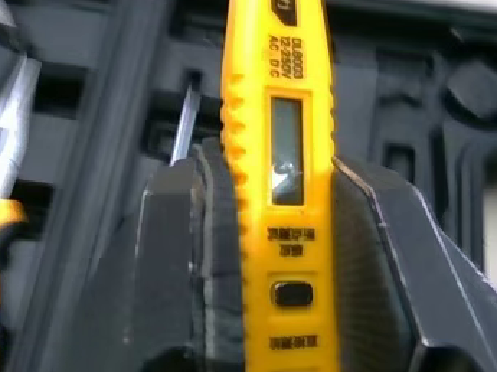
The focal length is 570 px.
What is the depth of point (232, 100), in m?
0.09
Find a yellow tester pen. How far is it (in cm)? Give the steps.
Location: (277, 136)
Edges: (226, 158), (331, 155)
Size in the image = sqrt((331 - 226)**2 + (158 - 155)**2) = 105 px
Physical size ~ 1.7 cm
Depth = focal length * physical size / size in the image = 570 * 1.7 / 105 = 9.2 cm
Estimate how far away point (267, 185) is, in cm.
8.7
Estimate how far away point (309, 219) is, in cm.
8.8
